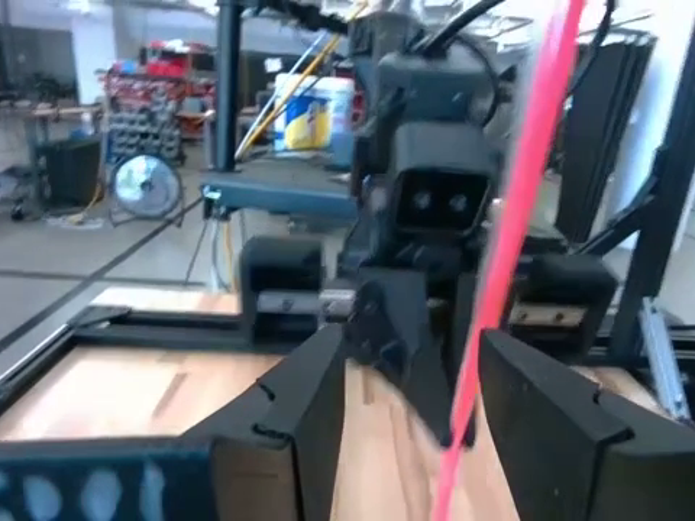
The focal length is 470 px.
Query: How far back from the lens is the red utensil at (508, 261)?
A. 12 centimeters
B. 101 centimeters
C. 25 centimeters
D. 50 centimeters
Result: A.
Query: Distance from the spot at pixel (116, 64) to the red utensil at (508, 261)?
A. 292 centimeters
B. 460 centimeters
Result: B.
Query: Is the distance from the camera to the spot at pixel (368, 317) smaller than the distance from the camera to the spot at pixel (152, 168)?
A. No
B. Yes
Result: B.
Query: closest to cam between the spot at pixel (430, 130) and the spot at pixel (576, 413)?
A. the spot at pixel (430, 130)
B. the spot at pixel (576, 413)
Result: B.
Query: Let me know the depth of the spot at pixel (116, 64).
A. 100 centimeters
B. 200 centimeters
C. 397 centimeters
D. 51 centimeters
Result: C.
